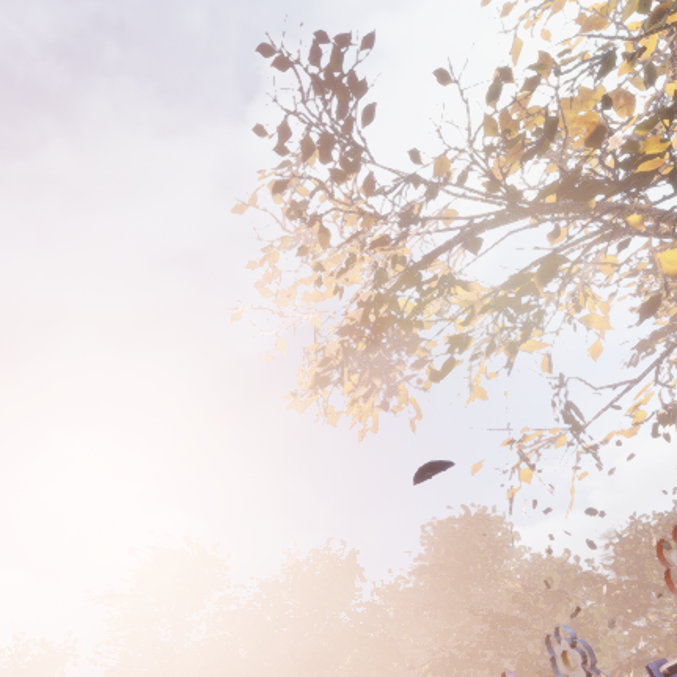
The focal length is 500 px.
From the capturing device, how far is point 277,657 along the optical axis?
5715 centimetres

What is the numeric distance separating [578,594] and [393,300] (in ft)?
151

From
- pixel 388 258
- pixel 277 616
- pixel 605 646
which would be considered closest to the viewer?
pixel 388 258

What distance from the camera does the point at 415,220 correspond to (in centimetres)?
1811

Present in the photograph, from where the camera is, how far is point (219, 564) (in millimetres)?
65899

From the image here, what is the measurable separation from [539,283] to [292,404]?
1302 cm

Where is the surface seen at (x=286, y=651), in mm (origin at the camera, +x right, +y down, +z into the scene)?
(-6619, 39734, 59332)

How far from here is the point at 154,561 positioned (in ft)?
204

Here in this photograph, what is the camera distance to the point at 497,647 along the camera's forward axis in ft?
138

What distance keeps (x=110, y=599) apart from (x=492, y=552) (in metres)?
47.8

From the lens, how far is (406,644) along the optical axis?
63760mm

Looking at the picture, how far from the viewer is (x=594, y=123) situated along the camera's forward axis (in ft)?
38.6

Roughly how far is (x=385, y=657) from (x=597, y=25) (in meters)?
62.4

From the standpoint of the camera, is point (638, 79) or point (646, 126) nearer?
point (646, 126)

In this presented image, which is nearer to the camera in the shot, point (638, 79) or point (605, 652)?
point (638, 79)

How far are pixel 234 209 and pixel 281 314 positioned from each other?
15.0ft

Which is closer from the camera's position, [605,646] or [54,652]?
[605,646]

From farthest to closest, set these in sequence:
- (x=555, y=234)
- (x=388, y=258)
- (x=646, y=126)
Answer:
(x=388, y=258) → (x=555, y=234) → (x=646, y=126)

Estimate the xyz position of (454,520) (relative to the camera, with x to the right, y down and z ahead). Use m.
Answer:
(11.95, 19.01, 50.35)

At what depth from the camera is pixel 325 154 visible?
16.0 meters

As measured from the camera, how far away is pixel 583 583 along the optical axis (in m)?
45.8

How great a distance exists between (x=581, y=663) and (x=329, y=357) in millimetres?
15225

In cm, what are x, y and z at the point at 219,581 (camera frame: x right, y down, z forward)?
(-1616, 3297, 6396)
